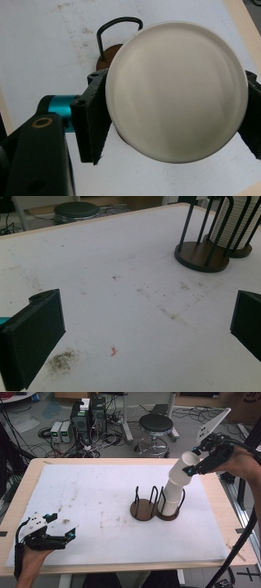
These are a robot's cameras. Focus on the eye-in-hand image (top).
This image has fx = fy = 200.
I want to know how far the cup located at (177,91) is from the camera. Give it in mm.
91 mm
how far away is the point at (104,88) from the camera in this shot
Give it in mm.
100 mm
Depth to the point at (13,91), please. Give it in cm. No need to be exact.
38 cm
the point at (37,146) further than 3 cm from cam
yes
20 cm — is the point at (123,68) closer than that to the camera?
yes
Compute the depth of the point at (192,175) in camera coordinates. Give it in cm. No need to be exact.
37 cm
